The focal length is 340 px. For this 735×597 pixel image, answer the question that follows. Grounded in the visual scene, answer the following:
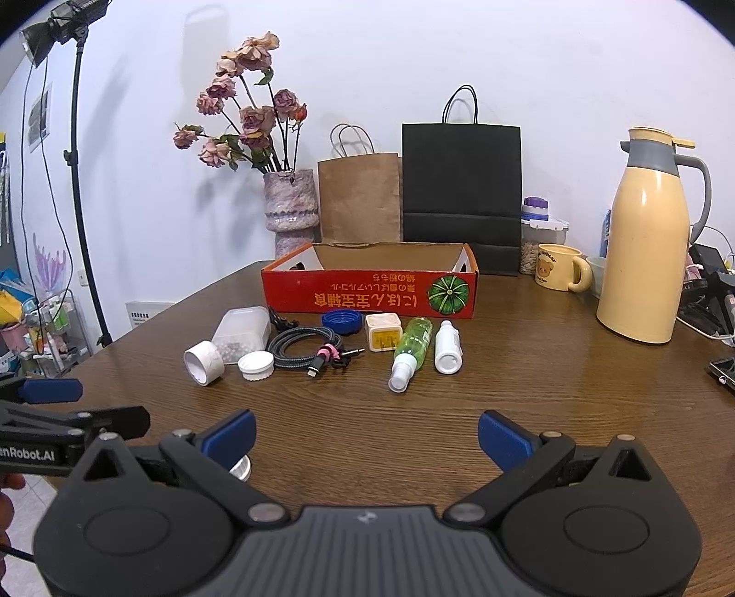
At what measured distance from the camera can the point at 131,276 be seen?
3.767ft

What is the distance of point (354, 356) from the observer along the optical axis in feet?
1.315

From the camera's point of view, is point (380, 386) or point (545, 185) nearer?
point (380, 386)

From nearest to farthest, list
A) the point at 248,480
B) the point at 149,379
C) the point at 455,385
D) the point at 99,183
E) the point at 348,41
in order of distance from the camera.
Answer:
1. the point at 248,480
2. the point at 455,385
3. the point at 149,379
4. the point at 348,41
5. the point at 99,183

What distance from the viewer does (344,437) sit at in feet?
0.907

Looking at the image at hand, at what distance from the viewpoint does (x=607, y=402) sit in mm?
282

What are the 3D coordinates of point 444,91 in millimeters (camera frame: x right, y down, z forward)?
(180, -574, 656)

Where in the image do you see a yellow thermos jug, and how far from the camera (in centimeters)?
(643,248), 34.8 centimeters

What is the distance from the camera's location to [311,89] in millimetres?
722

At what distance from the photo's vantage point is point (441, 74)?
0.637m

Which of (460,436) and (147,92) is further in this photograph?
(147,92)

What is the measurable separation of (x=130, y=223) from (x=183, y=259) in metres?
0.333

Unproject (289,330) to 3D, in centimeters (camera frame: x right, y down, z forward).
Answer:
(-10.4, 0.0, 43.6)

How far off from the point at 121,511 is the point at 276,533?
0.103ft

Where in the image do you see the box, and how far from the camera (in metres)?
(370, 294), 0.498 metres

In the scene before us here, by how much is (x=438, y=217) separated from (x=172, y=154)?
0.900 meters

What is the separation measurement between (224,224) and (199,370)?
748 millimetres

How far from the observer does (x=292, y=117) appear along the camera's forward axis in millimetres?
620

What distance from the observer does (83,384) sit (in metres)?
0.353
